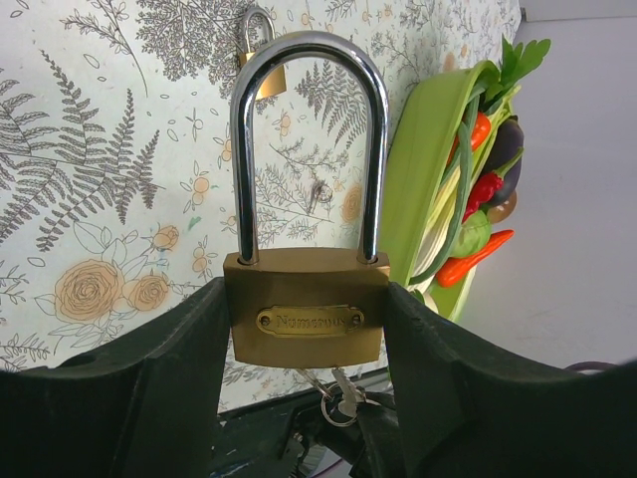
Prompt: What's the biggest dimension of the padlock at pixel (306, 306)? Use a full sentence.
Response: The real-world length of the padlock at pixel (306, 306) comes to approximately 0.11 meters.

